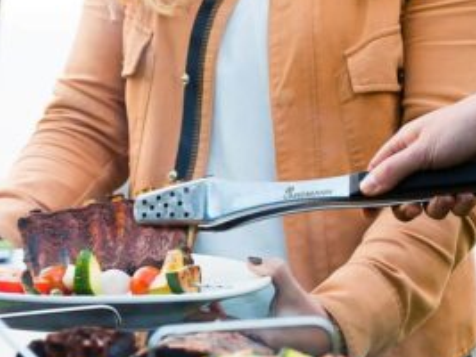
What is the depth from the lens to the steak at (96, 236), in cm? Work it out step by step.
Edge pixels: (23, 261), (187, 230)
Physical size across the view ≈ 21.2 cm
Apparent size = √((187 − 23)² + (261 − 230)²) = 167 px
Focal length ≈ 1600 px
Depth = focal length × physical size / apparent size = 1600 × 21.2 / 167 = 203.1 cm
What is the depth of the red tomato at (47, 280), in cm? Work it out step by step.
Edge pixels: (32, 280), (64, 280)
Physical size across the view ≈ 3.7 cm
Apparent size = 64 − 32 = 32 px
Depth = focal length × physical size / apparent size = 1600 × 3.7 / 32 = 185.0 cm
